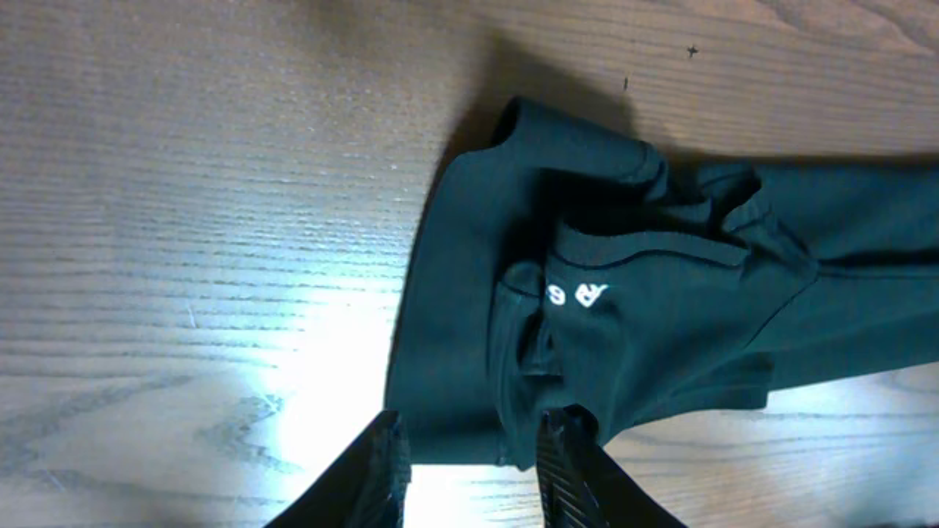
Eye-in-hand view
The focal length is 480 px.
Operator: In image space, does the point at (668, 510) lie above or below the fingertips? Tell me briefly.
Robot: In the image, the point at (668, 510) is below the fingertips.
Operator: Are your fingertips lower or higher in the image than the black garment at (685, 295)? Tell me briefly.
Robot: In the image, the fingertips appear lower than the black garment at (685, 295).
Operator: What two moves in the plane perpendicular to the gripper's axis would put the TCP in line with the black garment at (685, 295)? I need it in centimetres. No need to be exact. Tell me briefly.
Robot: Go 10 centimetres right and 4 centimetres down.
